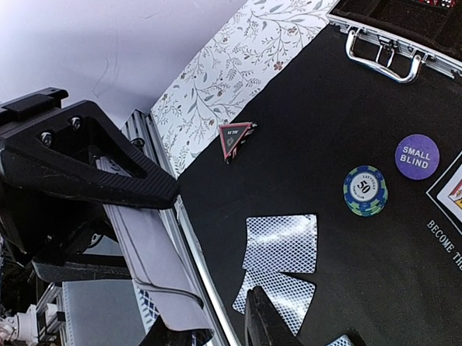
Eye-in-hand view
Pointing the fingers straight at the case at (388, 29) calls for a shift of 196 millimeters right and 126 millimeters up.
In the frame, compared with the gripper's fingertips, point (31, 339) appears lower.
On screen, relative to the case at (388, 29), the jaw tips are lower.
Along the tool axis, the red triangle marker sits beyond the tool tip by 293 millimeters.
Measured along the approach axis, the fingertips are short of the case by 207 millimeters.
